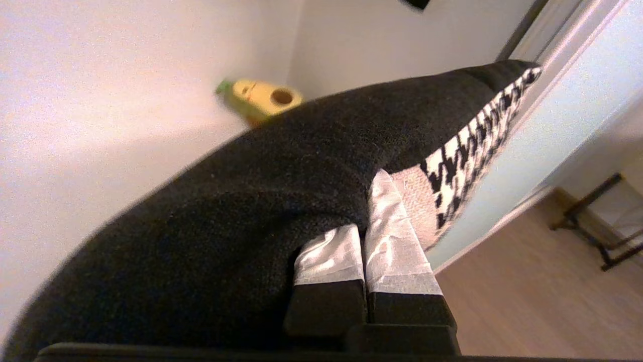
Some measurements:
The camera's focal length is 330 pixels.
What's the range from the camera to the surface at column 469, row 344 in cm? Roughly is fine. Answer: 121
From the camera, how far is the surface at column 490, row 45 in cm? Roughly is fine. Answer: 50
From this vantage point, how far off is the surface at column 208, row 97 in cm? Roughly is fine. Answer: 74
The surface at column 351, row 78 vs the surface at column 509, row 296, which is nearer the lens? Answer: surface at column 351, row 78
